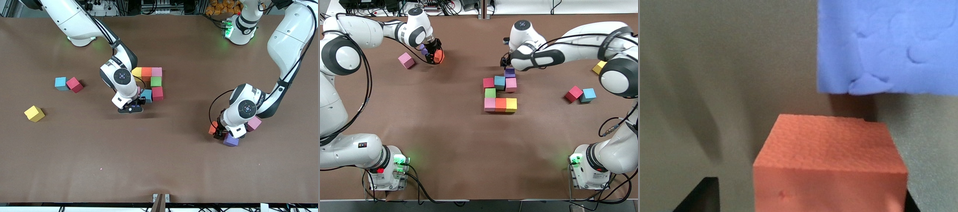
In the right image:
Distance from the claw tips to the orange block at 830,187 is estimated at 6 centimeters.
